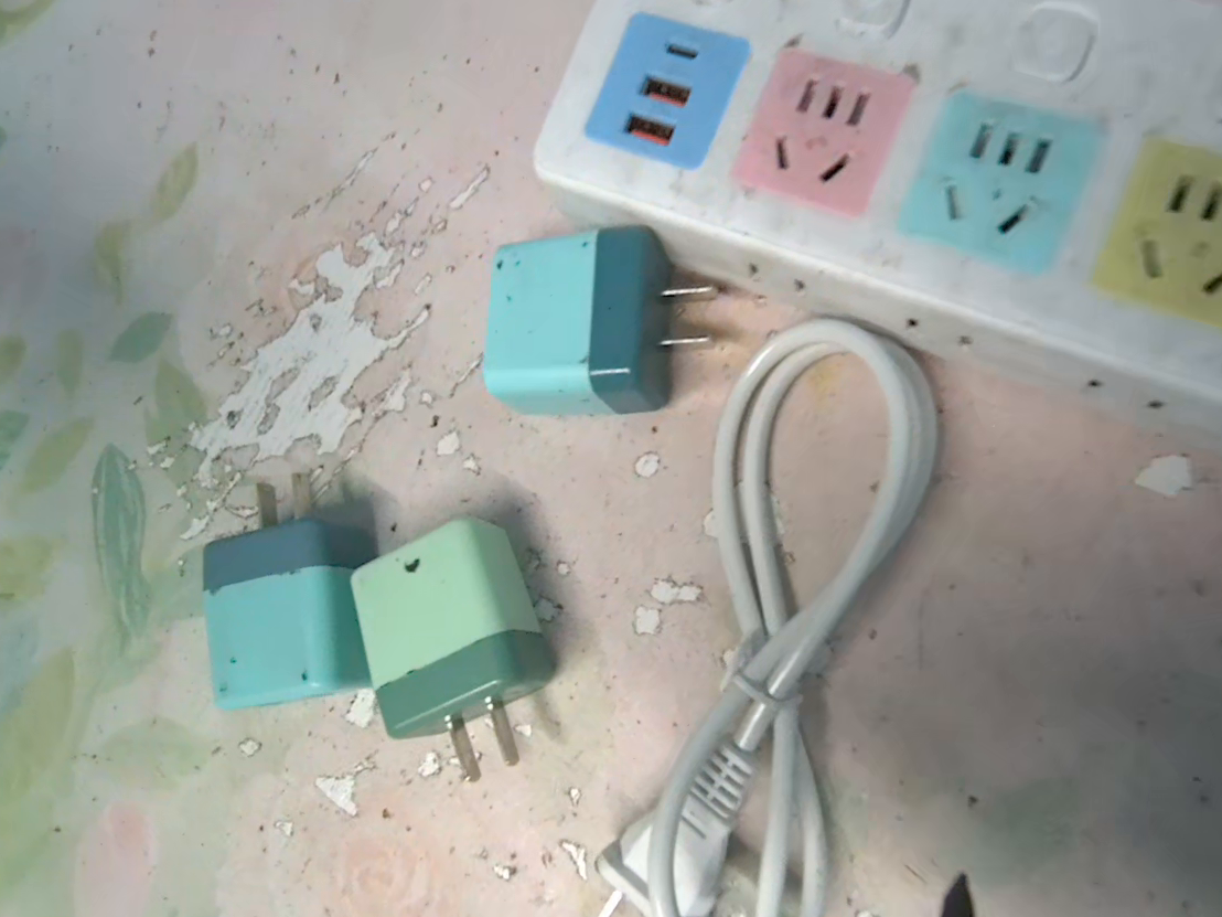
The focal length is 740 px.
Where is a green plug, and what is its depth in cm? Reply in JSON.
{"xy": [461, 656], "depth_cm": 19.0}
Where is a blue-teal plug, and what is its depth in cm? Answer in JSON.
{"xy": [277, 573], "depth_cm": 20.7}
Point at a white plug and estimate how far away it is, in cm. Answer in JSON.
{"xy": [726, 776], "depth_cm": 18.0}
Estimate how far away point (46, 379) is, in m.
0.274
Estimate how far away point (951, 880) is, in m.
0.179
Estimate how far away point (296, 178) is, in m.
0.257
